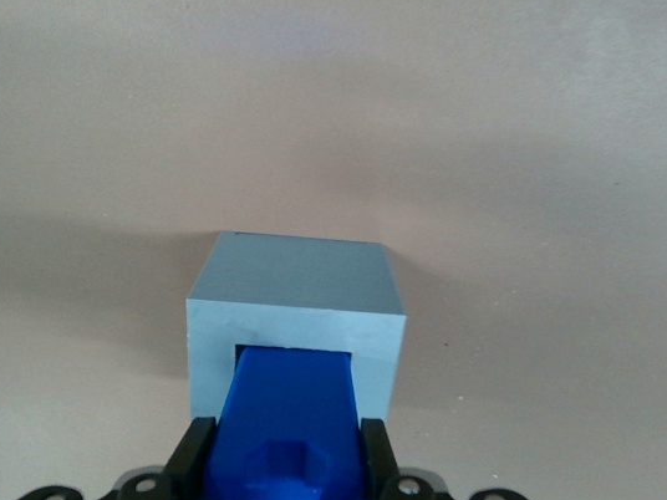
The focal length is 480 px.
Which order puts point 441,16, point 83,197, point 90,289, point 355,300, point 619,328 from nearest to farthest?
1. point 355,300
2. point 441,16
3. point 83,197
4. point 90,289
5. point 619,328

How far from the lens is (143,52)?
0.738ft

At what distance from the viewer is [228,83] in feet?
0.761

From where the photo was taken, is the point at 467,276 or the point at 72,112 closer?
the point at 72,112

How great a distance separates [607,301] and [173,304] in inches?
10.14

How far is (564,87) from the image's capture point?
0.788 feet

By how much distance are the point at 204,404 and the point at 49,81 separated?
0.557 ft

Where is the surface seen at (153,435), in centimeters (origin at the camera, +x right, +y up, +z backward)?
(-12.0, -12.4, -31.1)

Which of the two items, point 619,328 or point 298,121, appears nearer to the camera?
point 298,121

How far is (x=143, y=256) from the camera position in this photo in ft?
0.864

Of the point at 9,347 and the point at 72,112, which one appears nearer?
the point at 72,112

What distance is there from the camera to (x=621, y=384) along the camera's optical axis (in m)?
0.312

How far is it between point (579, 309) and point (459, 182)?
113 millimetres

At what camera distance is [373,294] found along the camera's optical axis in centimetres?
20.8

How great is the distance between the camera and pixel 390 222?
26.2 centimetres

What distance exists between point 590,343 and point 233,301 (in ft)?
0.760

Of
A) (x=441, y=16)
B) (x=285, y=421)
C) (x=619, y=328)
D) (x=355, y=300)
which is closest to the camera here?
(x=285, y=421)

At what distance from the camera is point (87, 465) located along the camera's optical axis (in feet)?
1.044

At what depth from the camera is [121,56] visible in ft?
0.739

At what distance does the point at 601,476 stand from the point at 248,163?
1.088ft

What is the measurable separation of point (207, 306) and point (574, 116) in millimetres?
202

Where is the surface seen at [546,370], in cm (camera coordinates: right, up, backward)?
(13.6, -7.7, -30.4)

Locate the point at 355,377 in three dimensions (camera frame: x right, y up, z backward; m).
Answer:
(0.009, -0.055, -0.204)
